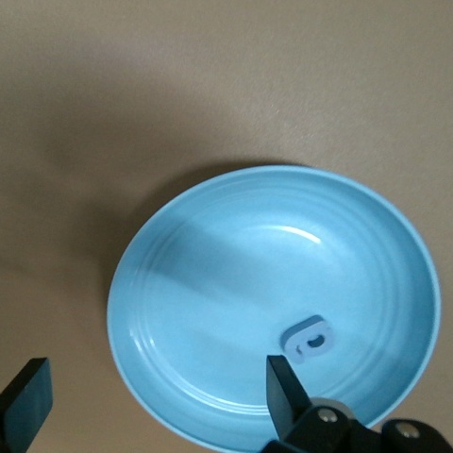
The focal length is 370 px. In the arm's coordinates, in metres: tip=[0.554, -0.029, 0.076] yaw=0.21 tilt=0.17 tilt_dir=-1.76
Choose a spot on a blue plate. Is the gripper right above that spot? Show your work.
Blue plate: pixel (276, 260)
Spot straight below the gripper: (172, 291)
Gap right in the picture ≈ 0.065 m
Gap up in the picture ≈ 0.021 m
Picture right, in the arm's axes = (cos(yaw), sin(yaw)) = (cos(0.21), sin(0.21)) = (0.978, 0.208)
Picture up, in the arm's axes = (-sin(yaw), cos(yaw)) = (-0.208, 0.978)
Move = gap right × picture right + gap up × picture up = 0.065 × (0.978, 0.208) + 0.021 × (-0.208, 0.978) = (0.059, 0.034) m
New position = tip + move = (0.554, -0.029) + (0.059, 0.034) = (0.613, 0.005) m
Distance to move = √(0.059² + 0.034²) = 0.068 m
Lined up (within 0.02 m)? 0.068 ≥ 0.02, so no
